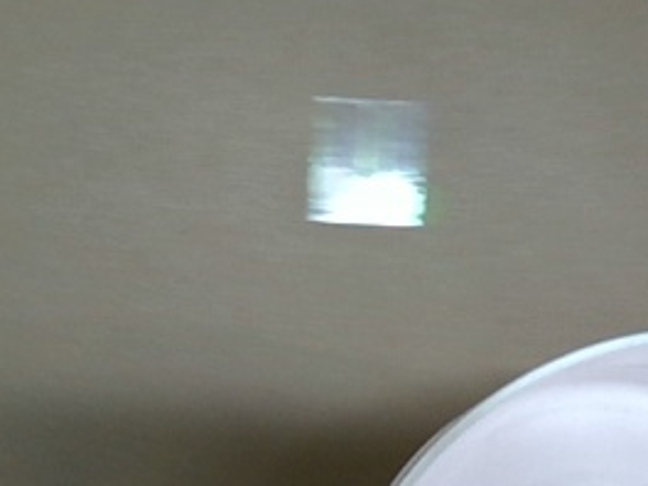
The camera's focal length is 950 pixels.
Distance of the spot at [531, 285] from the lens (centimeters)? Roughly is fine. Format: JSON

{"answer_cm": 22}

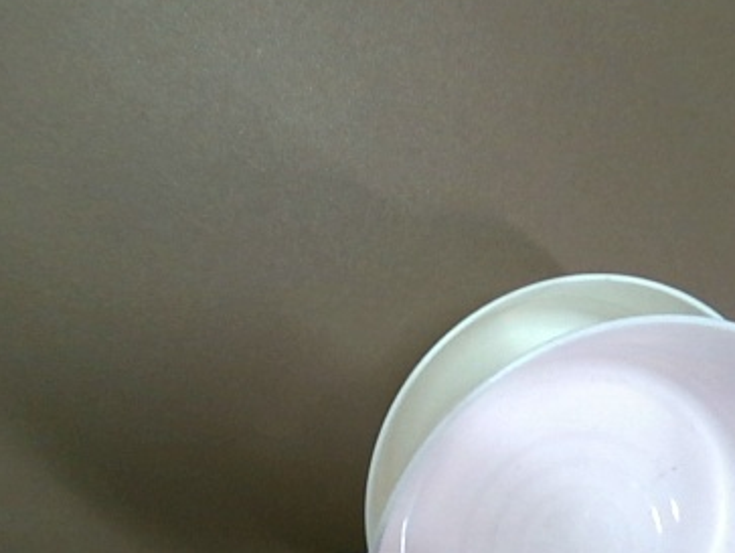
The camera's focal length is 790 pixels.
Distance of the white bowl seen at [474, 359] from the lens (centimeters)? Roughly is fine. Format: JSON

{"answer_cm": 22}

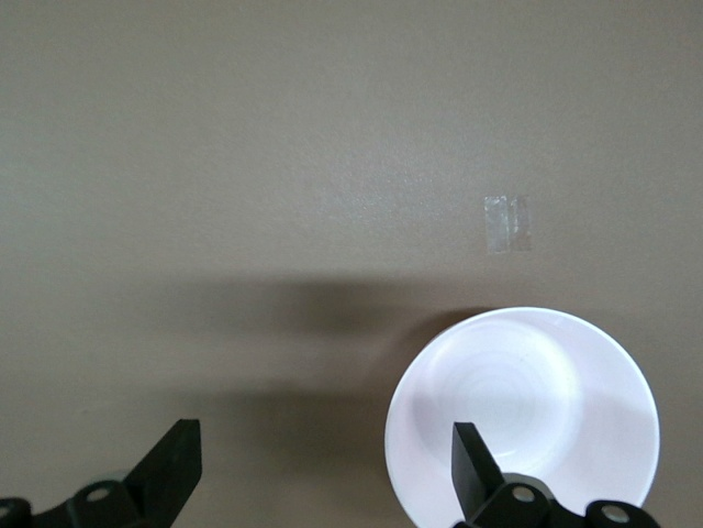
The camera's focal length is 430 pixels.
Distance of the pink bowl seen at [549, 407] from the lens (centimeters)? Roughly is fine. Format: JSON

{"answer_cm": 23}

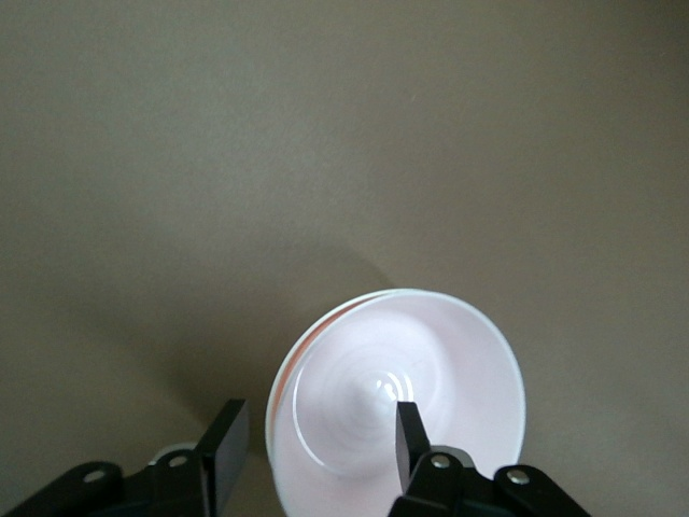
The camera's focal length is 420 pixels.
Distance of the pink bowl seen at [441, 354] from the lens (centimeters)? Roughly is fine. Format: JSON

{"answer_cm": 21}

